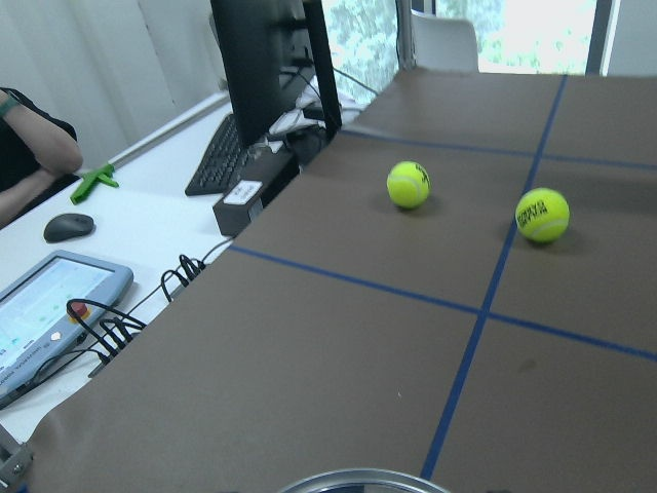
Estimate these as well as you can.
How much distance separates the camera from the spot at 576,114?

1.052 m

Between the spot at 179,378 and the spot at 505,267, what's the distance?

0.484 m

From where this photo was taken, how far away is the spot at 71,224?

1.076 m

